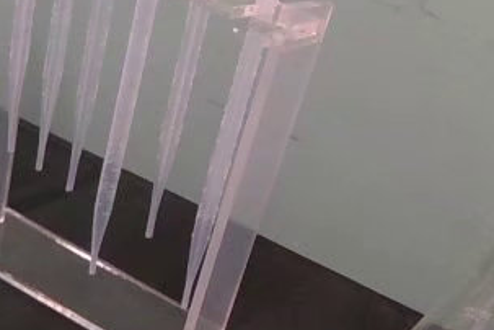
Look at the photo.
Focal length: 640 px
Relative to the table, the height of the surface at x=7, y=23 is 13 cm.
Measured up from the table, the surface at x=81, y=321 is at 0 cm.
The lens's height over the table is 23 cm.
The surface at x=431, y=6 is 15 cm above the table.
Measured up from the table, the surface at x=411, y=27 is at 12 cm.
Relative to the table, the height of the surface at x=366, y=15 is 12 cm.
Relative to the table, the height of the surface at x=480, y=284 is 10 cm.
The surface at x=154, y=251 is 0 cm above the table.
